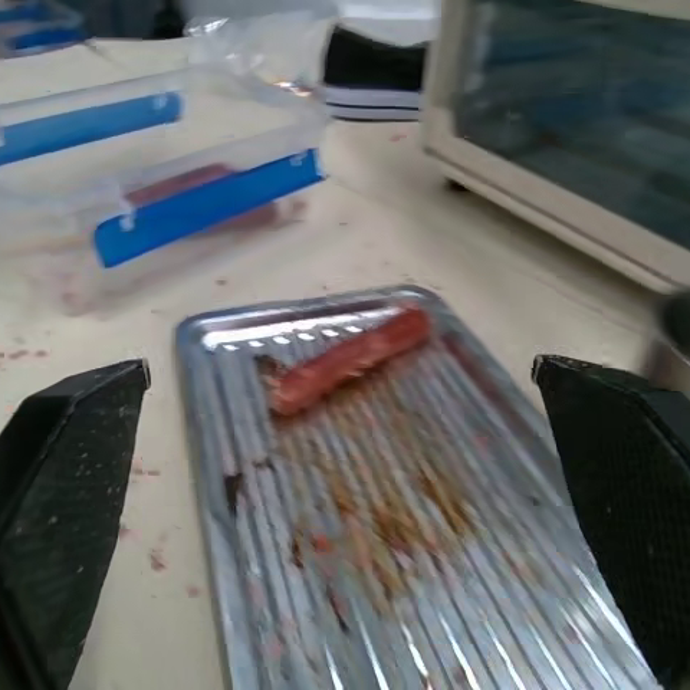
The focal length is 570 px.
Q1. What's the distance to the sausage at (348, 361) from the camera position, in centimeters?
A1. Estimated at 25.0 cm.

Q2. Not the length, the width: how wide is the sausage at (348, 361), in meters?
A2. Close to 0.016 m.

